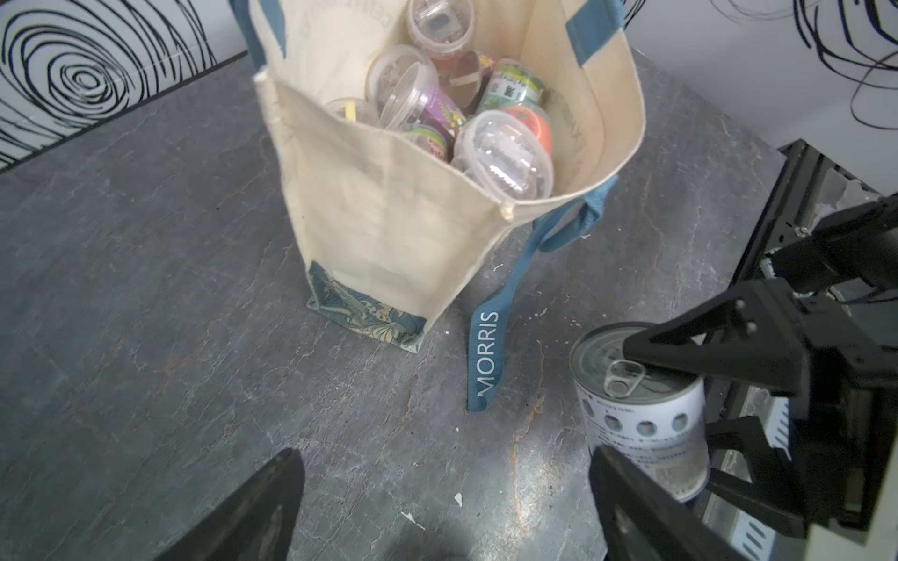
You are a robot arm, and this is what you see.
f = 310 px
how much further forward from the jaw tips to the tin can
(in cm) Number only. 6.3
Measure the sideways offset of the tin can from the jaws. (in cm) 10.6 right
